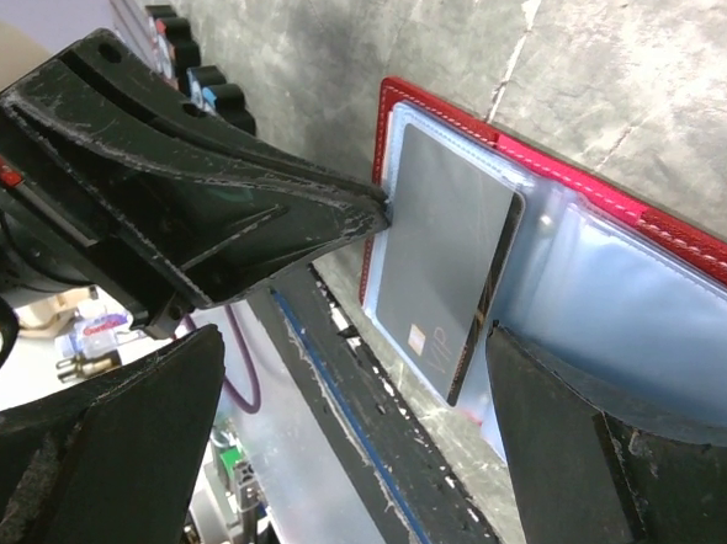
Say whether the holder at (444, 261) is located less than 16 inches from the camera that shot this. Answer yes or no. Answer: Yes.
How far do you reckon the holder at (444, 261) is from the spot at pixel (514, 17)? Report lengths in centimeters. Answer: 7.4 centimeters.
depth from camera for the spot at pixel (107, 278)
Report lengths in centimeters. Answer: 17.9 centimeters.
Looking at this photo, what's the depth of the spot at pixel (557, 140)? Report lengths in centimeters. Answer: 12.0 centimeters.
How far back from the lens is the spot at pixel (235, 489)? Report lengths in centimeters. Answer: 72.8 centimeters.
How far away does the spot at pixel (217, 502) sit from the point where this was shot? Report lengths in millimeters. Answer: 874 millimeters.
